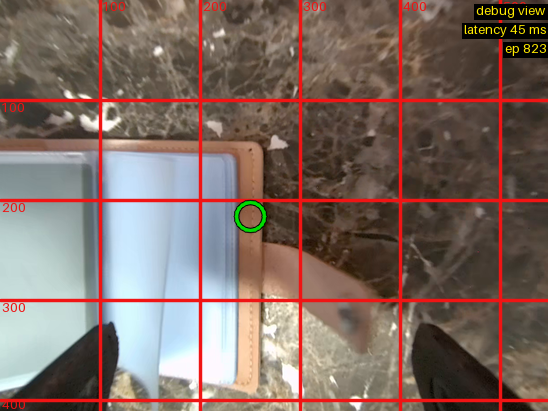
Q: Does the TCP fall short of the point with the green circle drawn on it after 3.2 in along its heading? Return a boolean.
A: false
